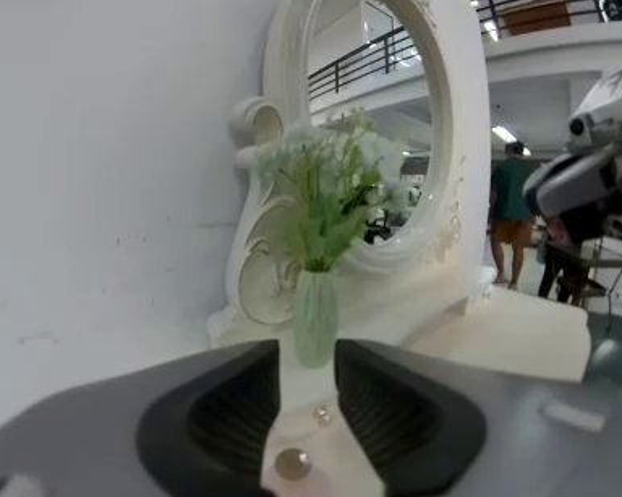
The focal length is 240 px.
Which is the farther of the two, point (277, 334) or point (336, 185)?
point (277, 334)

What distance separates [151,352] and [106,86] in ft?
1.193

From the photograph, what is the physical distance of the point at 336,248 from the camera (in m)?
0.287

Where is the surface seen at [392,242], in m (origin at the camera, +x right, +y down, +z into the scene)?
(0.181, -0.012, 0.527)

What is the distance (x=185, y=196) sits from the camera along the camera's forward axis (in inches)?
11.44

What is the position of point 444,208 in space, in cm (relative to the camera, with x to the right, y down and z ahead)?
(38.4, -11.0, 64.8)

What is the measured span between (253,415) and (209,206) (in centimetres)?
28.2

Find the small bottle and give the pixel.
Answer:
[293,465]

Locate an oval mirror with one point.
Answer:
[284, 83]

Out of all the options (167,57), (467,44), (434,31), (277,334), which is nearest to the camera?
(167,57)

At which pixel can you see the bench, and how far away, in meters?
(515, 332), 0.511 meters

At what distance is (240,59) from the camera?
0.280m

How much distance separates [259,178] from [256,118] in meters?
0.088

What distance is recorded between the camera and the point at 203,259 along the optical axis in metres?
0.323

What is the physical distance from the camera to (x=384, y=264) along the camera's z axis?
0.473 meters

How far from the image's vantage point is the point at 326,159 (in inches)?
9.79

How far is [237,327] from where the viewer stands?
0.347 meters

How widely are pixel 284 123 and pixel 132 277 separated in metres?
0.288

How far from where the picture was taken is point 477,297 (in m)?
0.580

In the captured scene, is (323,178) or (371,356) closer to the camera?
(371,356)
